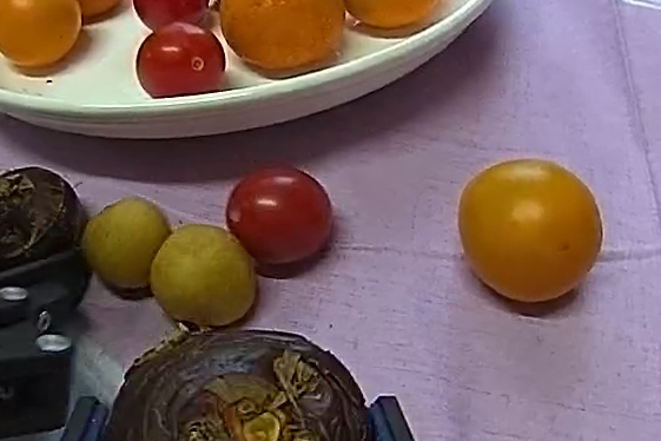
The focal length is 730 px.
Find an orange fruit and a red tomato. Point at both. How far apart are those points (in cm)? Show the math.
Orange fruit: at (527, 230), depth ≈ 17.3 cm
Red tomato: at (279, 216), depth ≈ 19.7 cm
Gap across the image ≈ 6.2 cm
Depth gap = 19.7 - 17.3 = 2.4 cm
Straight-line distance = sqrt(gap across the image^2 + depth gap^2) = sqrt(6.2^2 + 2.4^2) = 6.6 cm
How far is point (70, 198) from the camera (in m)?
0.218
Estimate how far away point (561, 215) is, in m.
0.171
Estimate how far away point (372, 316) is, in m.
0.195
